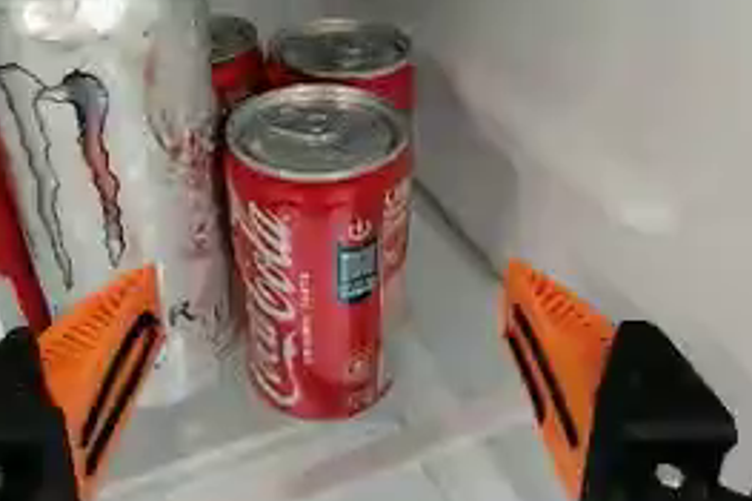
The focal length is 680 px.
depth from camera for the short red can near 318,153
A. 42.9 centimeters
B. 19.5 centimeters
B
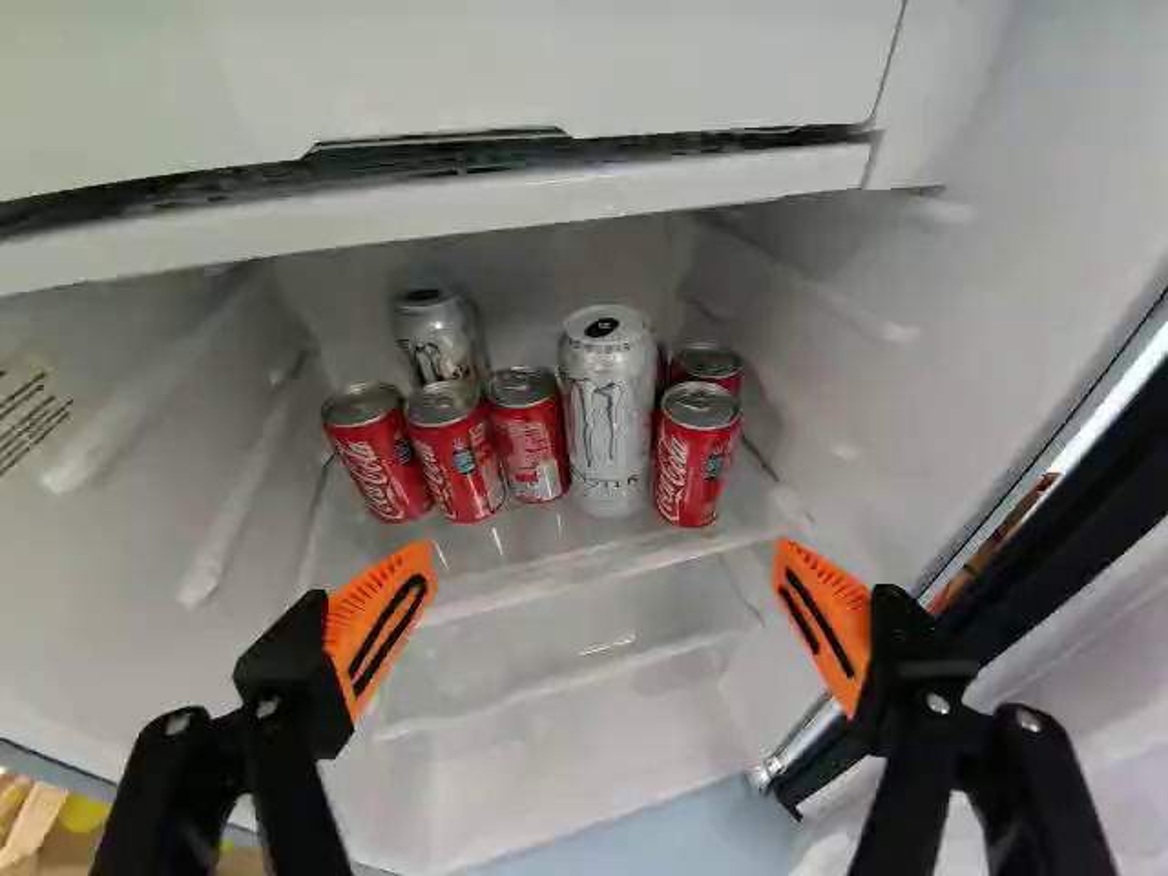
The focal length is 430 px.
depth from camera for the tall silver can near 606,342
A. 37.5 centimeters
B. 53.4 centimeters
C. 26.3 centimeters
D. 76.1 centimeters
C
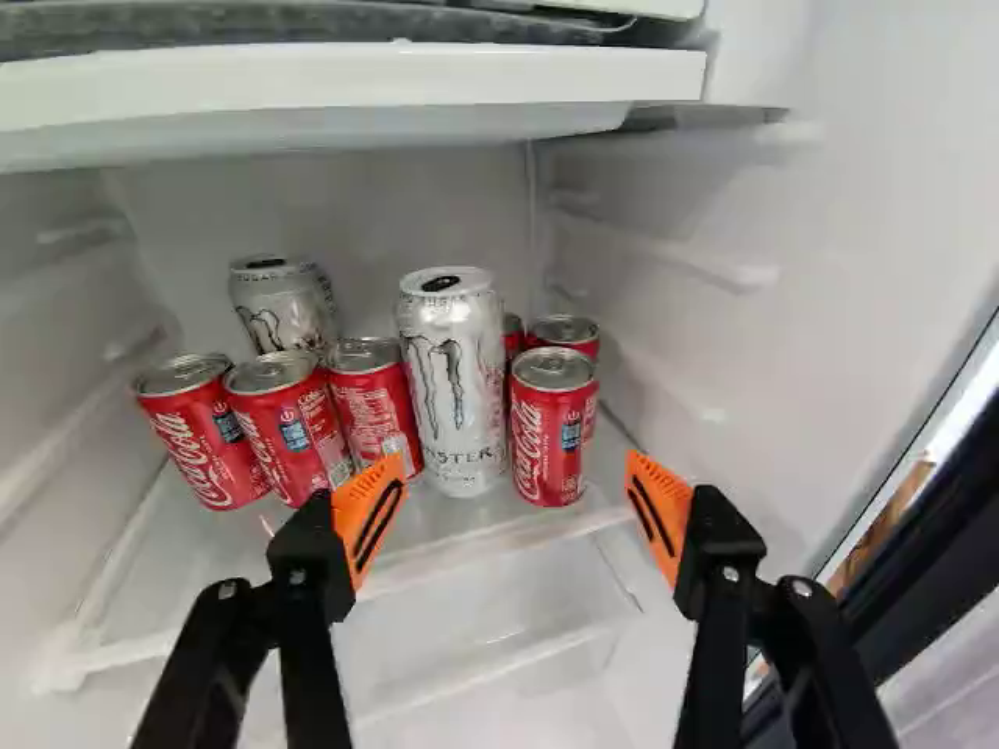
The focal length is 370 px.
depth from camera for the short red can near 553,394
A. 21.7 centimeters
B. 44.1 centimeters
A
